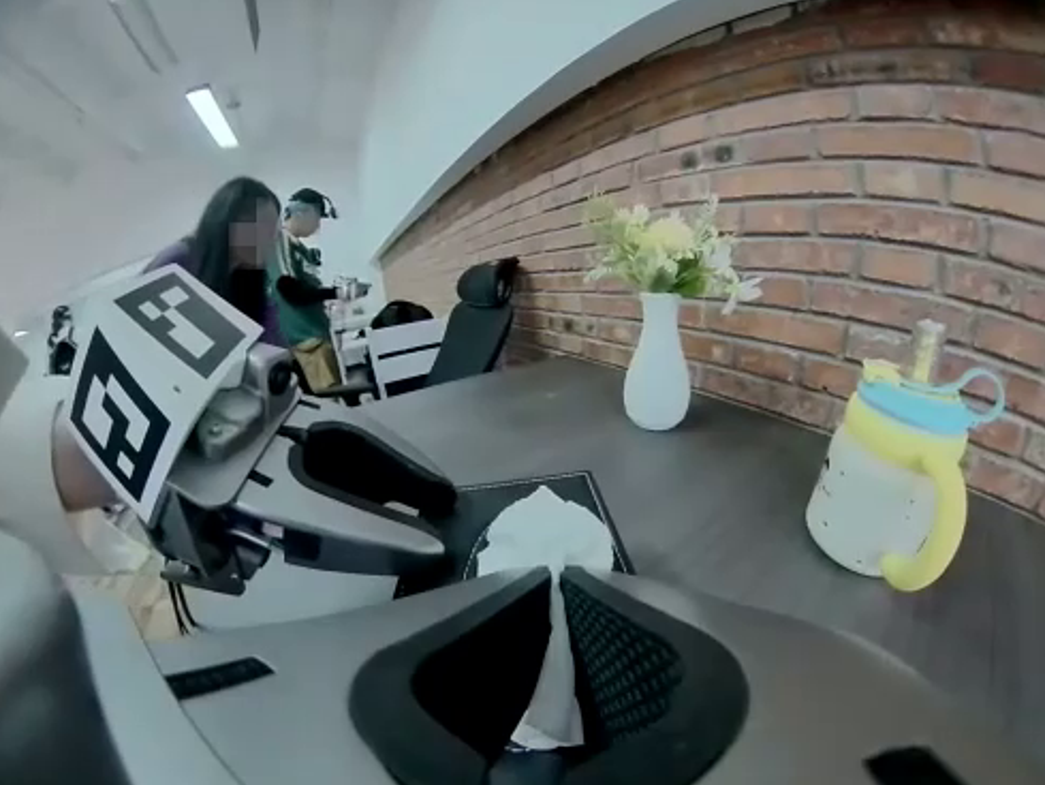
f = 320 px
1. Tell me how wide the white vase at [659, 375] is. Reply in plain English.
Measured across, the white vase at [659, 375] comes to 0.079 m.
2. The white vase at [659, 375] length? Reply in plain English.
Along its longest axis, the white vase at [659, 375] measures 0.198 m.
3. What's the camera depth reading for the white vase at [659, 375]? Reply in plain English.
The z-distance from the camera to the white vase at [659, 375] is 0.462 m.
